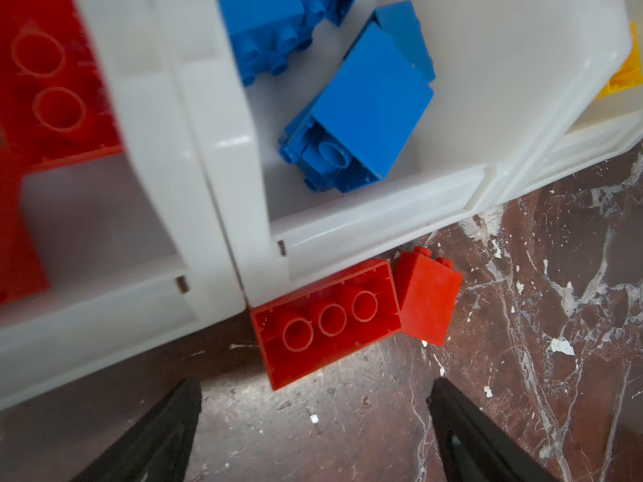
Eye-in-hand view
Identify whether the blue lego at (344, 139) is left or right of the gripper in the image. right
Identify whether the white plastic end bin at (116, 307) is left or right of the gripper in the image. left
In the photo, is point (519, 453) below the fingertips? yes
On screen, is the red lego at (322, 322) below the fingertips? no
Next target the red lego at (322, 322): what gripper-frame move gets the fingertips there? 0.5 cm right, 0.4 cm up and 3.0 cm forward
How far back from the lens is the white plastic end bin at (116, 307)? around 7.3 cm
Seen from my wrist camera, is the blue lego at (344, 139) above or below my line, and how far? 7.5 cm up
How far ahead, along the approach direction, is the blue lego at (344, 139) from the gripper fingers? around 2.9 cm
